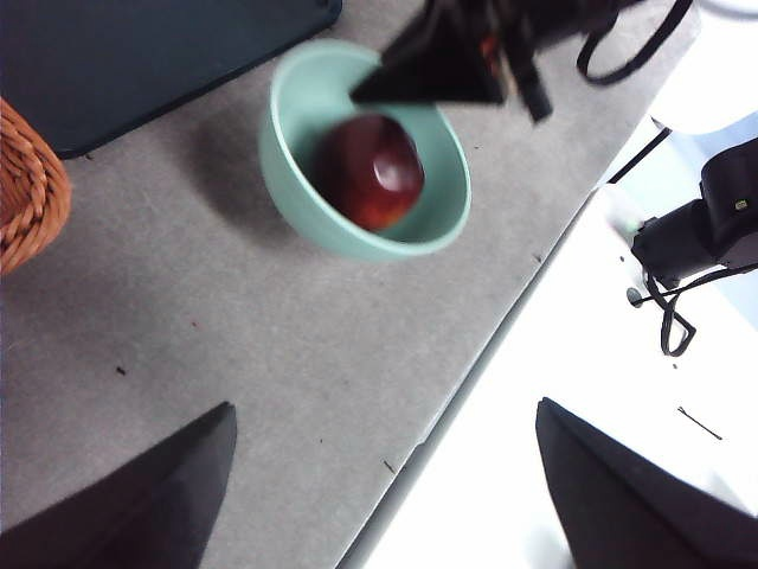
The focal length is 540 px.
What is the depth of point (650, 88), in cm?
63.8
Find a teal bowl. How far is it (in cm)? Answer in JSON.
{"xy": [316, 76], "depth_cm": 29.8}
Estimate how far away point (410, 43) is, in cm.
29.3
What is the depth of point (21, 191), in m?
0.228
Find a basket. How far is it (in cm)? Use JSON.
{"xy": [36, 186], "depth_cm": 22.6}
